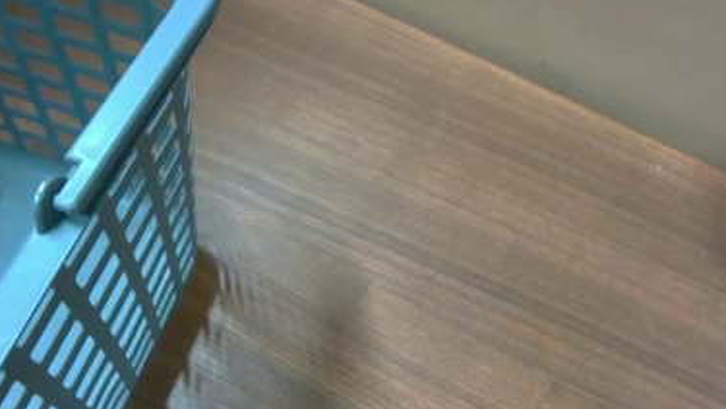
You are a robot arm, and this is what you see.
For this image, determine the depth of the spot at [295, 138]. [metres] The depth is 0.59m.
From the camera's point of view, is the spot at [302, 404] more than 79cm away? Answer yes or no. No.
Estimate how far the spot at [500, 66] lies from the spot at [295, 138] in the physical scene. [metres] Best guess: 0.23m.
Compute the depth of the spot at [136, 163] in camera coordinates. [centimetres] Its depth is about 29cm.
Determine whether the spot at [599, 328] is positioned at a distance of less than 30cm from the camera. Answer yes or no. No.
